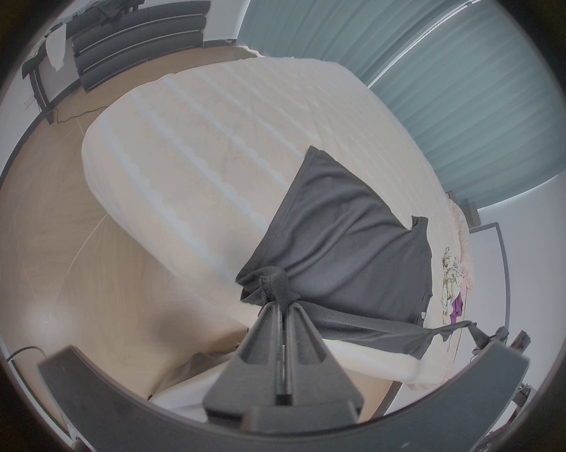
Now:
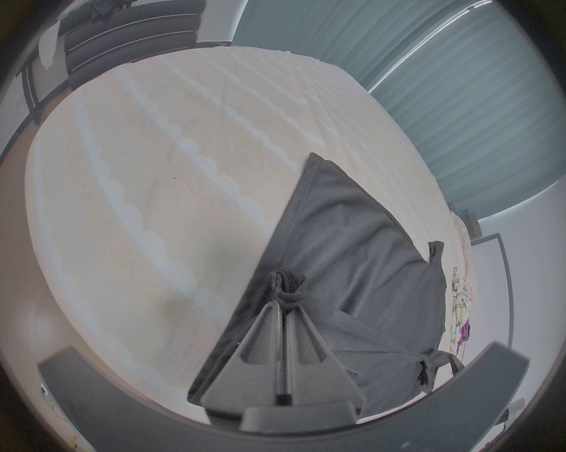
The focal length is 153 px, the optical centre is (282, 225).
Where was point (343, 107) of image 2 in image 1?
[338, 107]
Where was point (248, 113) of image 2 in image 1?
[269, 120]
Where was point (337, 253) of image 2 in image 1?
[326, 204]
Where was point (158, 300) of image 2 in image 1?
[231, 217]
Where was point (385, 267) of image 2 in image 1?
[363, 221]
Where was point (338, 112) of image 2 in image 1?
[333, 112]
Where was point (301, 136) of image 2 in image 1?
[304, 135]
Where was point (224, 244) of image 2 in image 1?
[264, 193]
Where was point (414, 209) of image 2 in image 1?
[398, 189]
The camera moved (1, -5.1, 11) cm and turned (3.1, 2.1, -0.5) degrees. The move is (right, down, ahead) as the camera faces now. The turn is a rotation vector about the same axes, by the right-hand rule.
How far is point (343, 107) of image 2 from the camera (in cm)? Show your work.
In image 1: (338, 107)
Lens distortion: too large to triangulate
Depth by eye ≈ 33.3 cm
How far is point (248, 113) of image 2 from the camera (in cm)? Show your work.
In image 1: (269, 120)
Lens distortion: too large to triangulate
Depth by eye ≈ 17.0 cm
